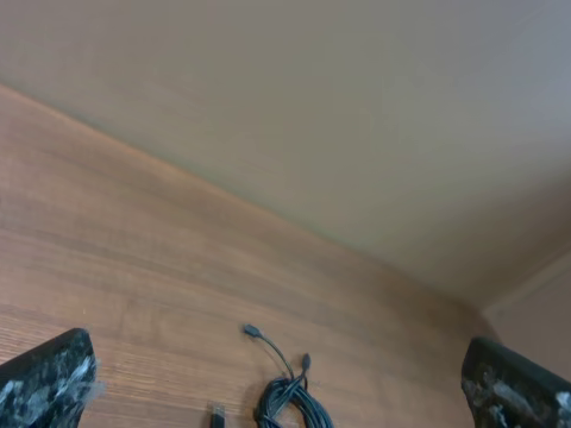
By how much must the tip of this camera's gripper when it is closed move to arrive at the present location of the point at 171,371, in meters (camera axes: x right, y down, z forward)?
(-0.107, 0.117, 0.272)

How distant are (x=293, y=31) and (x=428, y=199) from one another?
1.412 feet

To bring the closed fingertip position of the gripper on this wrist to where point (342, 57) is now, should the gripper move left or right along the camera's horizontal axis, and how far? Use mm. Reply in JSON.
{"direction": "right", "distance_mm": 85}

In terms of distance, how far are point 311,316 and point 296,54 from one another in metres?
0.384

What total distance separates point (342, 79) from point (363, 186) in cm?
21.5

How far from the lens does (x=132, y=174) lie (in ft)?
1.784

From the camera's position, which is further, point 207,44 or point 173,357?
point 207,44

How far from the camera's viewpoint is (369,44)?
56.7 centimetres

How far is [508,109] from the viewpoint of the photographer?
2.215ft

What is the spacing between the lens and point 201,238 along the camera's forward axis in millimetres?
540

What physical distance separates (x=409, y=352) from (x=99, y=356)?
1.686 feet

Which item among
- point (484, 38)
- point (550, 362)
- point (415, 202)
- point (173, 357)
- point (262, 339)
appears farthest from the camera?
point (550, 362)

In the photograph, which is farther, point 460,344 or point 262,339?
point 460,344

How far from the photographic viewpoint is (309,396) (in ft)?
1.454

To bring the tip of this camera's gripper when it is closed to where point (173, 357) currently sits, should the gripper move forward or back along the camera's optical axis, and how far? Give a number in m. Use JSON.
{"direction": "forward", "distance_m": 0.284}

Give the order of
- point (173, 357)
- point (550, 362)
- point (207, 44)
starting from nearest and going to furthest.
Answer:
1. point (173, 357)
2. point (207, 44)
3. point (550, 362)

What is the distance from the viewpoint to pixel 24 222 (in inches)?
15.05

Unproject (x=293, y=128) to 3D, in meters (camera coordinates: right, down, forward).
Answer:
(0.012, -0.140, 0.636)

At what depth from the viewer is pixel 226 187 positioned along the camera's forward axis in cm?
67.7

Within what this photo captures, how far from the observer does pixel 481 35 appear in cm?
58.3

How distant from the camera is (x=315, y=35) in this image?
548 millimetres

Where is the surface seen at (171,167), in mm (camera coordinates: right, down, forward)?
(-183, -75, 619)

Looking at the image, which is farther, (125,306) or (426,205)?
(426,205)

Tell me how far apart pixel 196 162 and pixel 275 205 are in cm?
16.6

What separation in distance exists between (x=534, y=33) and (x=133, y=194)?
646 mm

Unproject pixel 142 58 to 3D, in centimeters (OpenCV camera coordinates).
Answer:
(-19.9, -21.5, 53.2)

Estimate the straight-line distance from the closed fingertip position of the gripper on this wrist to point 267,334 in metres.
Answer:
0.406
